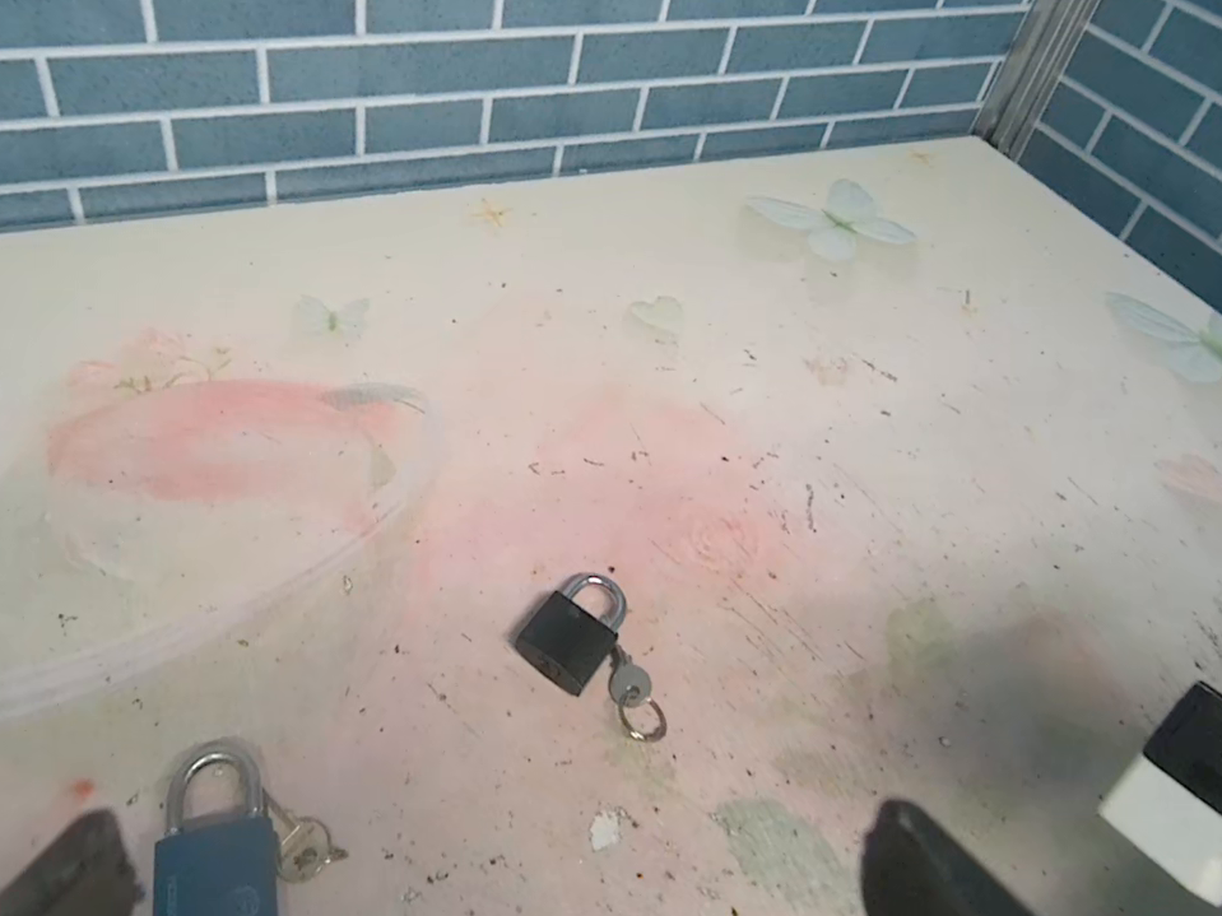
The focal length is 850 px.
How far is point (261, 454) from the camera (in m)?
0.42
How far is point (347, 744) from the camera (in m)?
0.32
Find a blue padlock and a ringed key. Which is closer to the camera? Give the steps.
Blue padlock: pixel (210, 891), depth: about 27.1 cm
Ringed key: pixel (635, 684), depth: about 34.4 cm
Depths: 27.1 < 34.4
Closer to the camera: blue padlock
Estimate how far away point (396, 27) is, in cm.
55.4
